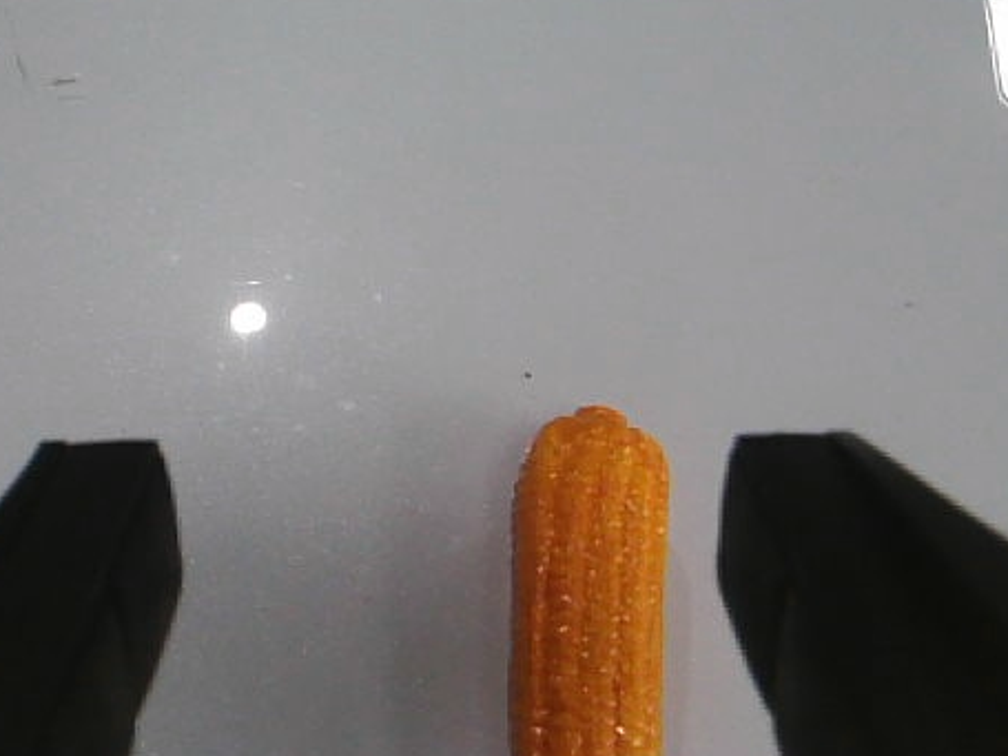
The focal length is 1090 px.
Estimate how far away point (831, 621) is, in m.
0.089
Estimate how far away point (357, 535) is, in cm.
35.5
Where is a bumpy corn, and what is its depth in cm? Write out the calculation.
Position in the image: (594, 482)
Edge pixels: (514, 593), (663, 596)
Size in pixels = sqrt((663 - 514)**2 + (596 - 593)**2) = 149 px
Actual size ~ 4.1 cm
Distance = focal length * actual size / size in pixels = 1090 * 4.1 / 149 = 30.0 cm
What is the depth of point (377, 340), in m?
0.397
